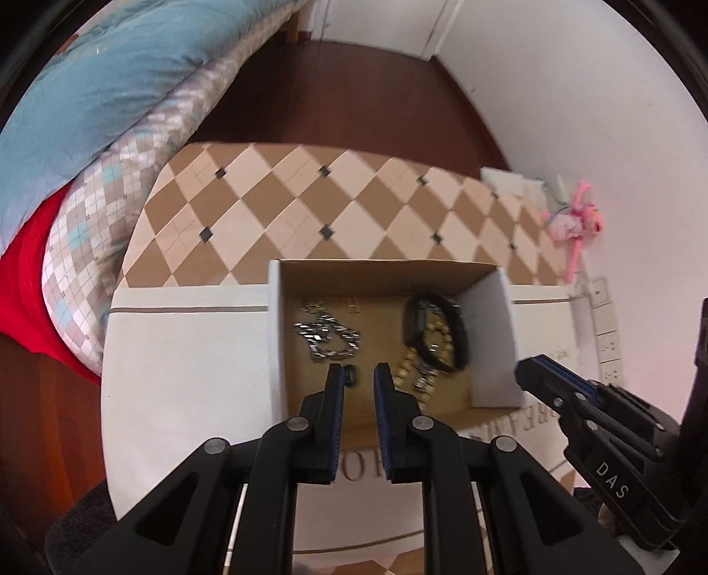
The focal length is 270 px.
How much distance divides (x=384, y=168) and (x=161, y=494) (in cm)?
35.0

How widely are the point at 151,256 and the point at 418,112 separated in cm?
140.5

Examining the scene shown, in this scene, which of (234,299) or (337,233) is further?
(337,233)

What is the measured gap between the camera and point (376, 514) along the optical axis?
0.614 ft

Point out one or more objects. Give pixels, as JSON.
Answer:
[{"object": "black band watch", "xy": [436, 331]}, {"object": "chunky silver chain bracelet", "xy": [327, 336]}]

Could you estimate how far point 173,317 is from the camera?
8.03 inches

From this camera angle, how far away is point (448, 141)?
109.4 centimetres

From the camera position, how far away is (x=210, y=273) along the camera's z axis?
0.224 m

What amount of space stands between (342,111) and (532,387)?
126.3 cm

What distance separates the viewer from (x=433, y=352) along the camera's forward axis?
0.242 metres

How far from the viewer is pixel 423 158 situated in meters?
1.006

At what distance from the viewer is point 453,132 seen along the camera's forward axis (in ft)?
3.729

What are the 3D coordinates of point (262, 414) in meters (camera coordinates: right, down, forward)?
(-0.077, 0.093, 0.198)

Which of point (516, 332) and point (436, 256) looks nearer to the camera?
point (516, 332)

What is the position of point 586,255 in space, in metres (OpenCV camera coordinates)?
(0.756, -0.149, 0.646)

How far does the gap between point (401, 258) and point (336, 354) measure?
0.387ft

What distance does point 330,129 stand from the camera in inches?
37.23
